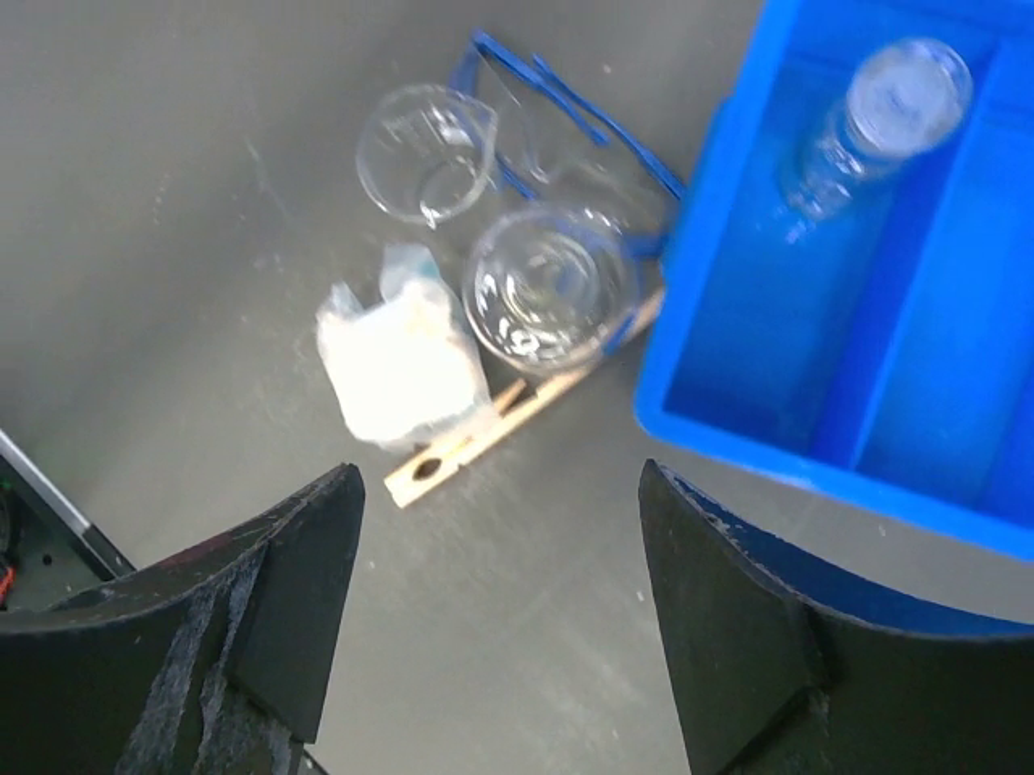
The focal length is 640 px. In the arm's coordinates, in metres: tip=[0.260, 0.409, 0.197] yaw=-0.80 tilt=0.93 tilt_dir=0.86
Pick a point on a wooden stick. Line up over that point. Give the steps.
Wooden stick: pixel (446, 456)
Going straight down, the gripper lands at: (547, 448)
Gap right in the image: about -0.050 m
Gap up in the image: about -0.004 m
Image right, in the arm's axes = (cos(yaw), sin(yaw)) = (cos(-0.80), sin(-0.80)) = (0.697, -0.717)
Image up, in the arm's axes = (-sin(yaw), cos(yaw)) = (0.717, 0.697)
Move = gap right * image right + gap up * image up = -0.050 * (0.697, -0.717) + (-0.004) * (0.717, 0.697) = (-0.038, 0.033) m
New position = tip + move = (0.260, 0.409) + (-0.038, 0.033) = (0.222, 0.442) m
Length of the move = sqrt((-0.038)^2 + 0.033^2) = 0.050 m
Lined up before moving (within 0.02 m)? 0.050 >= 0.02, so no
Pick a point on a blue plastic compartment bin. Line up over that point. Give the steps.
Blue plastic compartment bin: pixel (845, 356)
Going straight down, the gripper lands at: (547, 448)
Gap right in the image: about 0.144 m
Gap up in the image: about 0.046 m
Image right, in the arm's axes = (cos(yaw), sin(yaw)) = (cos(-0.80), sin(-0.80)) = (0.697, -0.717)
Image up, in the arm's axes = (-sin(yaw), cos(yaw)) = (0.717, 0.697)
Move = gap right * image right + gap up * image up = 0.144 * (0.697, -0.717) + 0.046 * (0.717, 0.697) = (0.133, -0.071) m
New position = tip + move = (0.260, 0.409) + (0.133, -0.071) = (0.393, 0.338) m
Length of the move = sqrt(0.133^2 + (-0.071)^2) = 0.151 m
Lined up before moving (within 0.02 m)? 0.151 >= 0.02, so no
